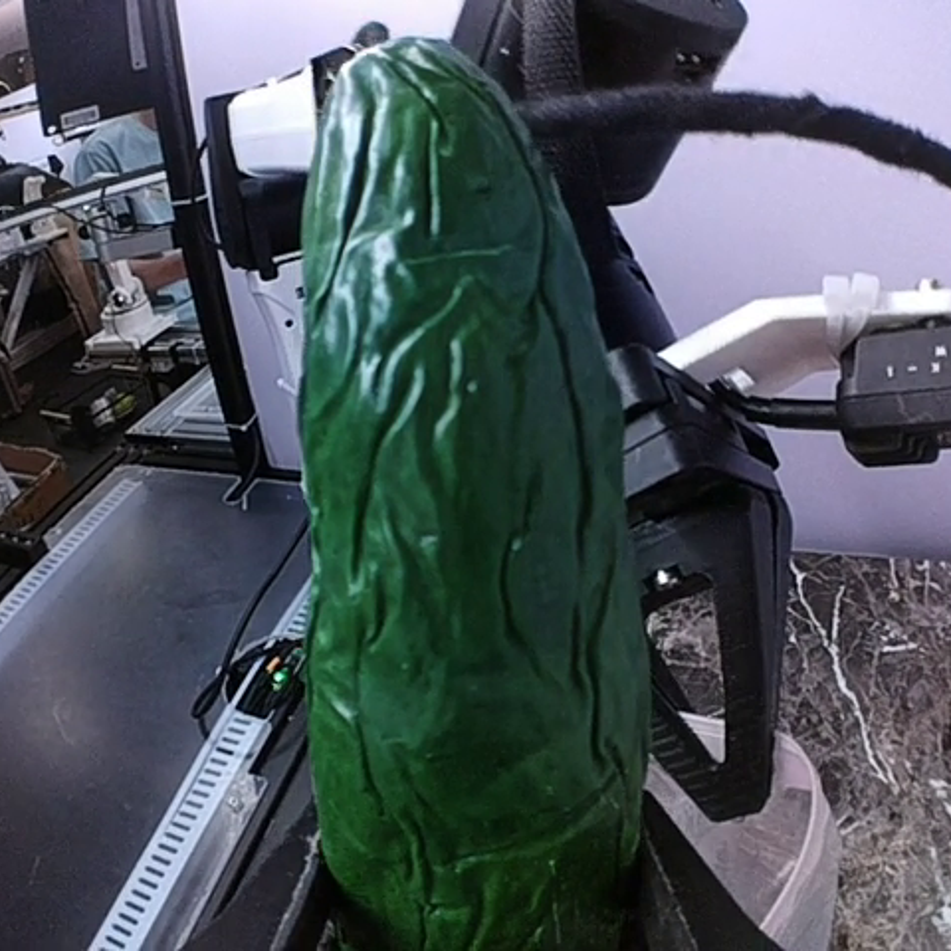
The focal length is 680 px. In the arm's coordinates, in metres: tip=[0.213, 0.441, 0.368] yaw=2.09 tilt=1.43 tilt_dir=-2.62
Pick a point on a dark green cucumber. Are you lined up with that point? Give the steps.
Dark green cucumber: at (482, 702)
Going straight down, the gripper lands at: (485, 821)
Error right in the picture ≈ 0.002 m
Error up in the picture ≈ -0.008 m (as if seen from straight overhead; perspective puts the point's pixel above the landing spot)
Picture right, in the arm's axes = (cos(yaw), sin(yaw)) = (cos(2.09), sin(2.09)) = (-0.496, 0.868)
Picture up, in the arm's axes = (-sin(yaw), cos(yaw)) = (-0.868, -0.496)
Move = error right × picture right + error up × picture up = 0.002 × (-0.496, 0.868) + (-0.008) × (-0.868, -0.496) = (0.006, 0.006) m
Goal = tip + move = (0.213, 0.441) + (0.006, 0.006) = (0.219, 0.447) m
Length of the move = √(0.006² + 0.006²) = 0.008 m
Lined up (within 0.02 m)? 0.008 < 0.02, so yes
